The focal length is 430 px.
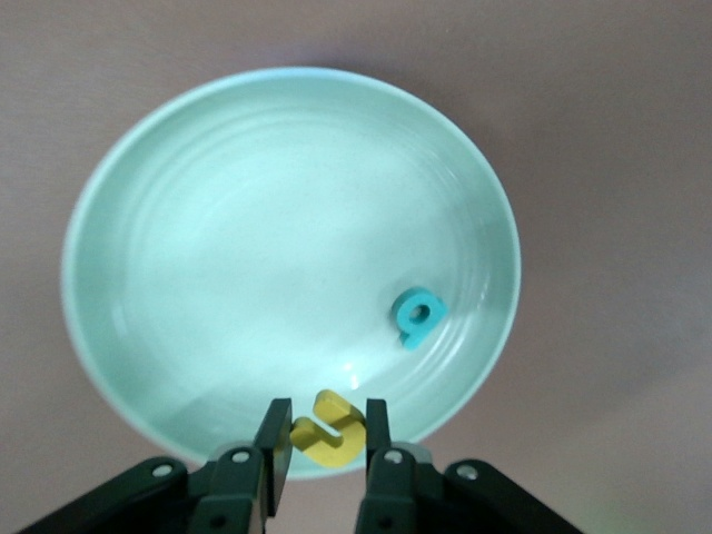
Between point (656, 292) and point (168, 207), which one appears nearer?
point (168, 207)

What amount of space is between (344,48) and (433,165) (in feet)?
0.204

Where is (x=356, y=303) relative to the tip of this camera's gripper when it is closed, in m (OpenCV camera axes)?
(0.010, -0.042, 0.059)

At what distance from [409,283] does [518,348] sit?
0.282 feet

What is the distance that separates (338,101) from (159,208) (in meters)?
0.090

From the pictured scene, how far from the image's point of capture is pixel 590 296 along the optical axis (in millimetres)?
249

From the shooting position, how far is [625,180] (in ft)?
0.733

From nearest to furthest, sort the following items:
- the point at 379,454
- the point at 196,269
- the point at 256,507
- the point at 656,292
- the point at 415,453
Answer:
the point at 256,507 < the point at 379,454 < the point at 415,453 < the point at 196,269 < the point at 656,292

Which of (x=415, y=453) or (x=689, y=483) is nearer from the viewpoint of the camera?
(x=415, y=453)

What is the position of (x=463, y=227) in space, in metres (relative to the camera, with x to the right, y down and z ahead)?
(0.051, -0.020, 0.210)

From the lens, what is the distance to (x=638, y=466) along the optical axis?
31.8cm

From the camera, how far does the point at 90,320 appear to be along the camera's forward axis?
0.182 metres

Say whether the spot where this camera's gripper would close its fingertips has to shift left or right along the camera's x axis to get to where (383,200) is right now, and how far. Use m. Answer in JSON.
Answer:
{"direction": "right", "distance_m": 0.022}

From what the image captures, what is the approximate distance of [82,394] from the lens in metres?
0.221

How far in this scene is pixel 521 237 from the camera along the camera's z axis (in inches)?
8.93

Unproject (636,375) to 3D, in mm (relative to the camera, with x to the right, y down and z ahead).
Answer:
(183, 70, 281)

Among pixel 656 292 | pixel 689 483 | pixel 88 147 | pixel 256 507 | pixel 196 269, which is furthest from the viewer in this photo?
pixel 689 483

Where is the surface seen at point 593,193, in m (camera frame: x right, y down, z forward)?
(0.122, -0.039, 0.223)

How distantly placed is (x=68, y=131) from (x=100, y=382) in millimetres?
107

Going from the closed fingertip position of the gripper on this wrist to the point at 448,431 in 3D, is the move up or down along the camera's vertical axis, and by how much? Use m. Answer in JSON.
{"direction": "down", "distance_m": 0.043}

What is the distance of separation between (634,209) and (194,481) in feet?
0.796

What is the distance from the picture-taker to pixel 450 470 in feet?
0.367

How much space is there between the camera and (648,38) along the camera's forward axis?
196mm

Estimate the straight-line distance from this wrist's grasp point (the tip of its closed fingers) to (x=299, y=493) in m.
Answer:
0.140

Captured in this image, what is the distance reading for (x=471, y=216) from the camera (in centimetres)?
20.5

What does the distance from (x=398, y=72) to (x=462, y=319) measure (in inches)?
4.98

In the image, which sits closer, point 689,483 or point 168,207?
point 168,207
